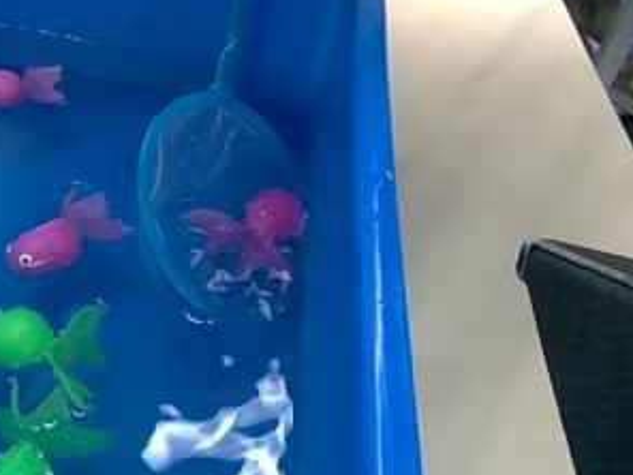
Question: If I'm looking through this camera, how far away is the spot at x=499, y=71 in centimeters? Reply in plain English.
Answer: Seen from the camera, the spot at x=499, y=71 lies at a depth of 42.9 centimeters.

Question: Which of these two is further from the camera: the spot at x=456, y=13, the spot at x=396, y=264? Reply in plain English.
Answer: Ranking the spot at x=456, y=13 and the spot at x=396, y=264 by depth, the farther comes out as the spot at x=456, y=13.

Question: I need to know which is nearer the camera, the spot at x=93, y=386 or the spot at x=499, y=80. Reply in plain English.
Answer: The nearer to the camera, of the spot at x=93, y=386 and the spot at x=499, y=80, is the spot at x=93, y=386.

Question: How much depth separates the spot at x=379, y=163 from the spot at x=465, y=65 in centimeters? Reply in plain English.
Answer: The depth of the spot at x=465, y=65 exceeds that of the spot at x=379, y=163 by 21.5 centimeters.

